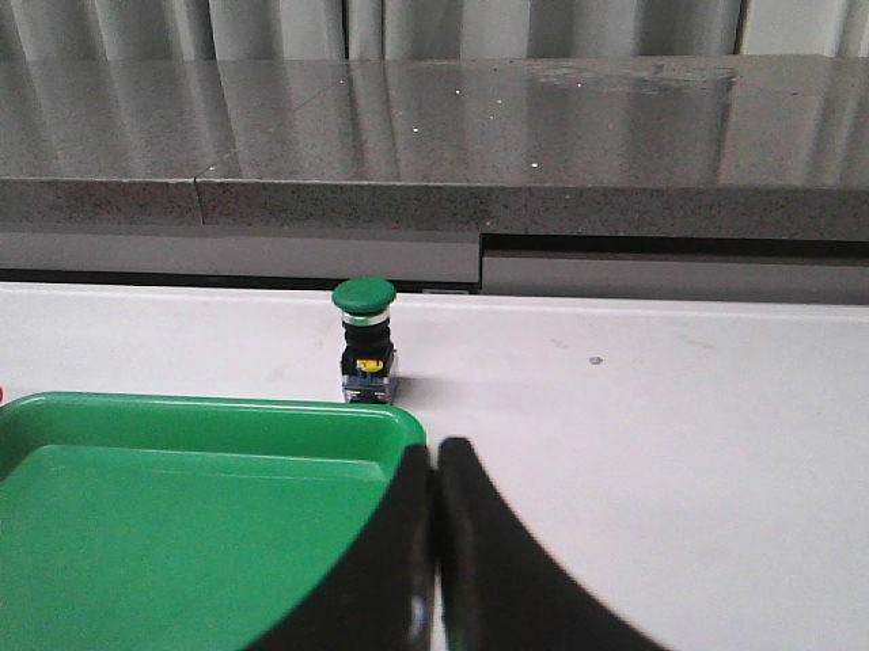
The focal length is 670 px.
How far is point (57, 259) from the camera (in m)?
0.59
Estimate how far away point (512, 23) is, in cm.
93.9
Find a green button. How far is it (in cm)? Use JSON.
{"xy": [367, 294], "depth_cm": 39.2}
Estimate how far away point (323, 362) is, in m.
0.47
